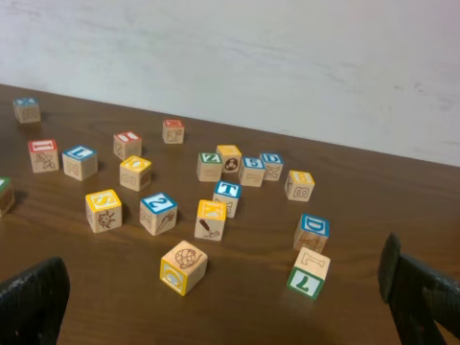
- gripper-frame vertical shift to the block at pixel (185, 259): Down 11.3 centimeters.
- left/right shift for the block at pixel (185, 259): Left 3.3 centimeters.
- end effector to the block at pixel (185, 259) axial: 14.5 centimeters.
